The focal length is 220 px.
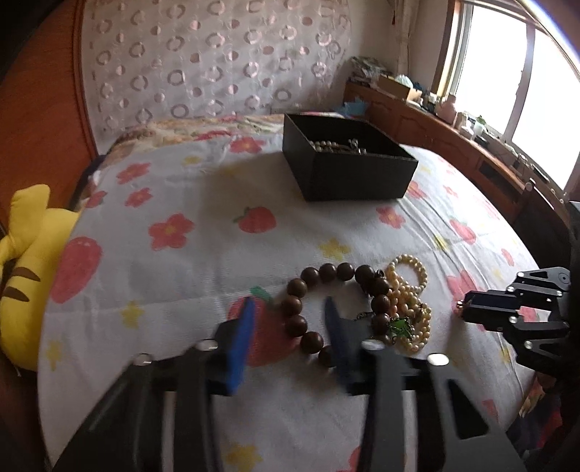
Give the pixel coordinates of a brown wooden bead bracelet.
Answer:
(328,272)

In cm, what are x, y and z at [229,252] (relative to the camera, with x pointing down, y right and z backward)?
(0.4, -4.7, -16.9)

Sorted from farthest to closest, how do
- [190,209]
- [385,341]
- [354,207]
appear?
[354,207]
[190,209]
[385,341]

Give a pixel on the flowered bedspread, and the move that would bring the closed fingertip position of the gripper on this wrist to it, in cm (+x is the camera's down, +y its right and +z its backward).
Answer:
[203,276], offset (-1.4, -6.2, -2.1)

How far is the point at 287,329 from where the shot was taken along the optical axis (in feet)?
0.424

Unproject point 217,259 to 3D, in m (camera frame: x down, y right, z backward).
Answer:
(0.010, -0.055, -0.162)

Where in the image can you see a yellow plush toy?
(25, 261)

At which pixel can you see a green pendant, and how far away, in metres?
(402, 325), 0.128 metres

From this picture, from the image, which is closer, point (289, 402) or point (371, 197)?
point (289, 402)

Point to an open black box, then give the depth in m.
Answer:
[348, 178], 0.205 m

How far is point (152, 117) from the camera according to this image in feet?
4.614

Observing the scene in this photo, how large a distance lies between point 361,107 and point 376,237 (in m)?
1.894

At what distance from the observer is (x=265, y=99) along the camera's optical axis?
1691 millimetres

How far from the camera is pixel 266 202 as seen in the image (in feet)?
0.698

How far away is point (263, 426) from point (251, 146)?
32.0 centimetres

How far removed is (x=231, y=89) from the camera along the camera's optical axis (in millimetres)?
1514

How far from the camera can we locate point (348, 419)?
9.7 centimetres

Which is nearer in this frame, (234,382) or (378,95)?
(234,382)

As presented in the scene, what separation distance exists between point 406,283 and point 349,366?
0.122 m

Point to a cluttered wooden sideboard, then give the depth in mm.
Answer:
(435,120), 1074 mm

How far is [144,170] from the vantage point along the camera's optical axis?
0.240m

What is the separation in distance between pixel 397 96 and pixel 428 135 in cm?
47.0

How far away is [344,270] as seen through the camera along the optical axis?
0.519 feet
